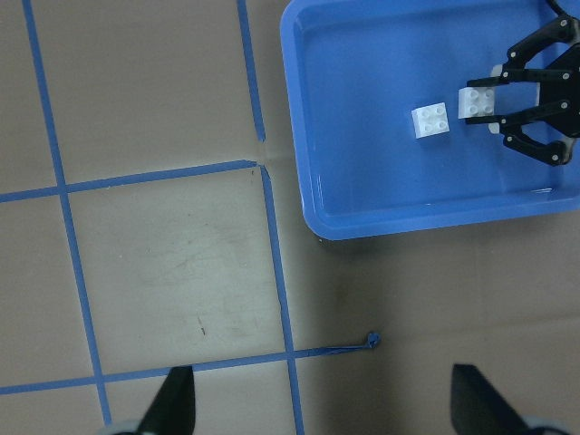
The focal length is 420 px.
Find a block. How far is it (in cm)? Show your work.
Position in the image: (430, 118)
Opposite edges: (414, 124), (446, 117)
Apparent span = √((446 - 414)² + (124 - 117)²) = 33 px
Actual span ≈ 3.5 cm
Distance = focal length × actual span / apparent span = 420 × 3.5 / 33 = 44.5 cm
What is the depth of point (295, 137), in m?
0.458
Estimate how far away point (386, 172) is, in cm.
49.4
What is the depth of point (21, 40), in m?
0.480
